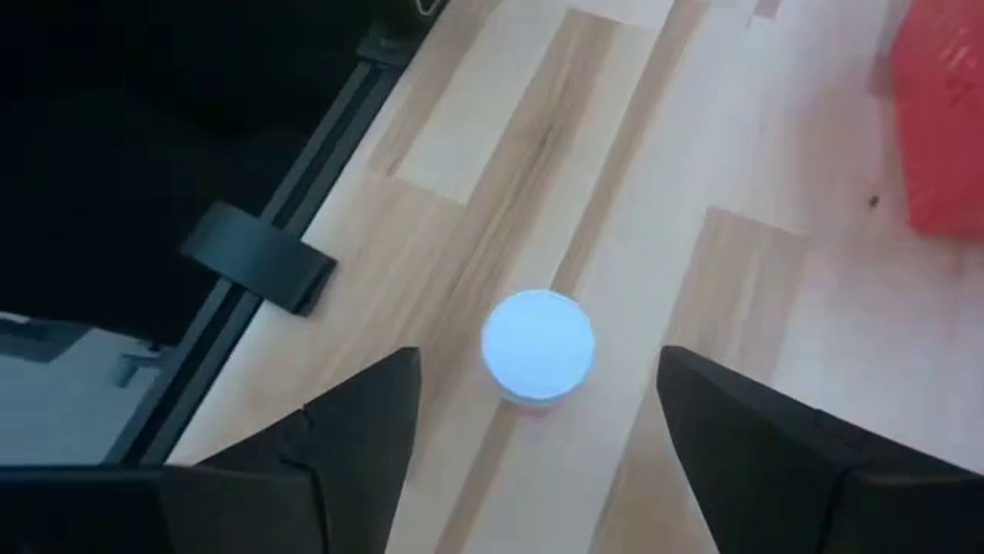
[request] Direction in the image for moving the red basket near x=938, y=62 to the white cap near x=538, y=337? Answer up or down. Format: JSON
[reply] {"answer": "down"}
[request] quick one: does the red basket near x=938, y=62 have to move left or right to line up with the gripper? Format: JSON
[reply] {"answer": "left"}
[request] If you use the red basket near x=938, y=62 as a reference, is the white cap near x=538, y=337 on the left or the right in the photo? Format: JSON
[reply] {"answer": "left"}
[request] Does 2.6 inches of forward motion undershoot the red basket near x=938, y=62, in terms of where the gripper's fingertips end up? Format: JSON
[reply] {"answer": true}
